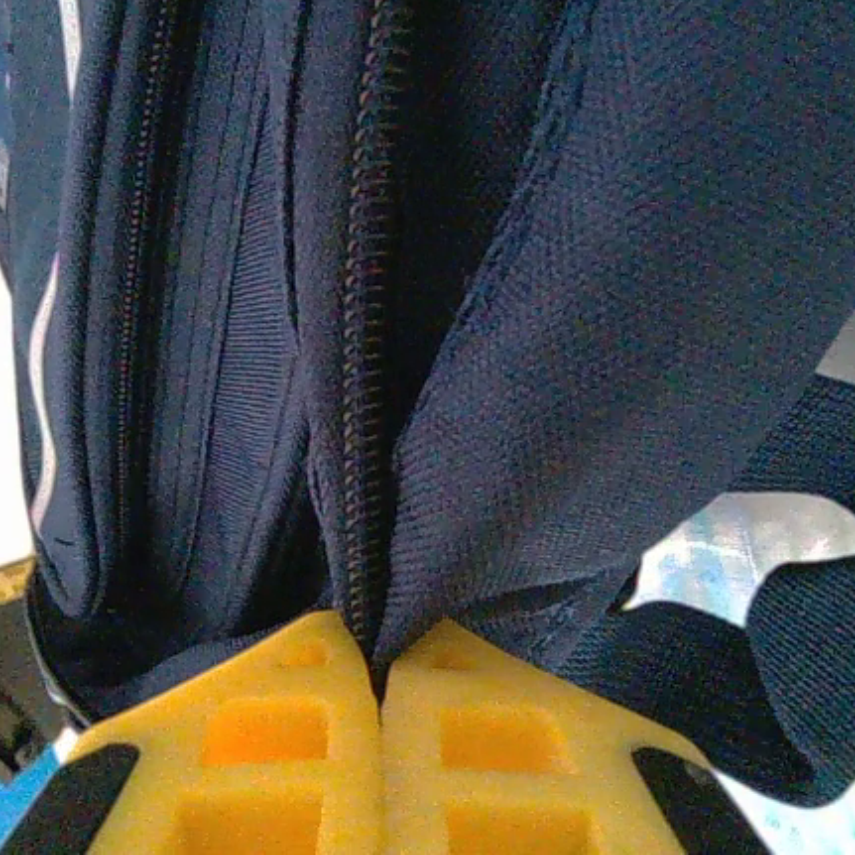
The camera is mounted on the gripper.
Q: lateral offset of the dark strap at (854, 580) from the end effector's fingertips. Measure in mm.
Right 64mm.
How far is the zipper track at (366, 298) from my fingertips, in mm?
45mm.
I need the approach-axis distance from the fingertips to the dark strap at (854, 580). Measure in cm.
1.4cm.
